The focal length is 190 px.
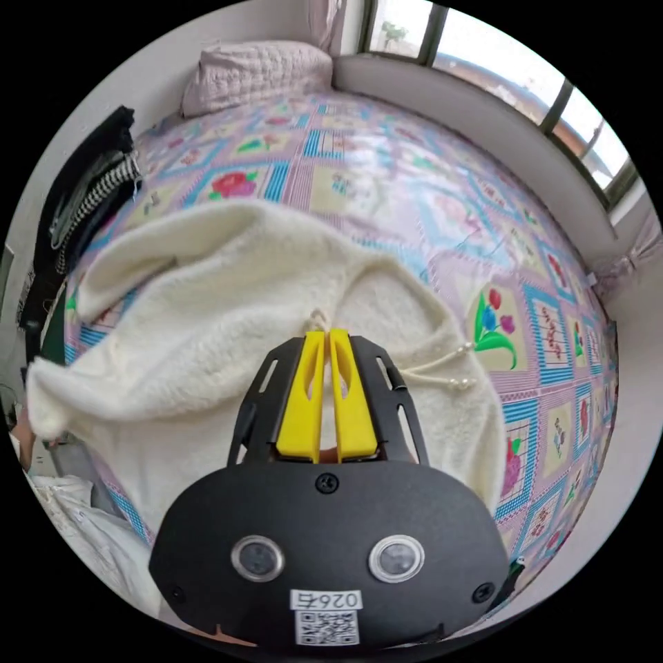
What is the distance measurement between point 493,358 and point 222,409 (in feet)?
1.313

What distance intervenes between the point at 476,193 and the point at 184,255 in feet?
2.469

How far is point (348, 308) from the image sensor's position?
0.755ft

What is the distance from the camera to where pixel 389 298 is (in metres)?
0.246

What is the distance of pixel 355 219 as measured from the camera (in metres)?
0.296

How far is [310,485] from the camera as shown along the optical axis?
0.044 metres

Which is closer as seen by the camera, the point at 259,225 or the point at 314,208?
the point at 259,225

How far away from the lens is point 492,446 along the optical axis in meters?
0.180

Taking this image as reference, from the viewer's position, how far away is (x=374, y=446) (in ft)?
0.197

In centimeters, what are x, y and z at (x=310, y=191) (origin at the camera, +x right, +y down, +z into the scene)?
(-4.4, -27.5, 30.8)

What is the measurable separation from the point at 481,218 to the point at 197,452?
735 millimetres

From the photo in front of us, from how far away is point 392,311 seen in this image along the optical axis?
0.792 ft

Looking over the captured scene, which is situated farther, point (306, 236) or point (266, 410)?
point (306, 236)

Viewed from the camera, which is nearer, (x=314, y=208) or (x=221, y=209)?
(x=221, y=209)

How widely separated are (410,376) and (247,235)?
260 millimetres

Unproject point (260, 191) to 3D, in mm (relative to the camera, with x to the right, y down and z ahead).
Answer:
(-141, -282, 301)

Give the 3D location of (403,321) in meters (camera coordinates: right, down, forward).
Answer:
(0.090, -0.020, 0.240)

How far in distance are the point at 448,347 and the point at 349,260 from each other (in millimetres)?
168

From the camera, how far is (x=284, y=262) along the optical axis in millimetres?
220

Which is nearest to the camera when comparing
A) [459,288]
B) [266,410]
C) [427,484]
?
[427,484]

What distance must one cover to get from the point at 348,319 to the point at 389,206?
0.880 ft

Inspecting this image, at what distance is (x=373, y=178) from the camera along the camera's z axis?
0.345 m

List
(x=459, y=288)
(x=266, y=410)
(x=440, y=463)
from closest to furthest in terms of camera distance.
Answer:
(x=266, y=410)
(x=440, y=463)
(x=459, y=288)
